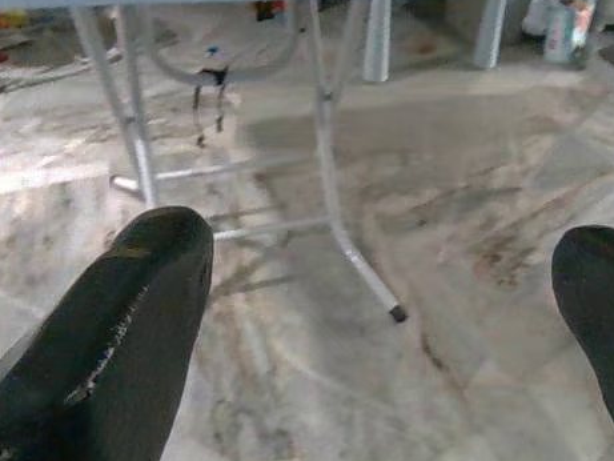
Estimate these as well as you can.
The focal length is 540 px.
The point at (373,312) closer than the point at (227,187)? Write 1 for yes and 0 for no.
1
The point at (321,108) closer than the point at (48,256)? Write 1 for yes and 0 for no.
1
The point at (89,244) closer than the point at (341,348)? Write 1 for yes and 0 for no.
0
Is the camera more than 700 millimetres away from the point at (304,209)? Write 1 for yes and 0 for no.
1
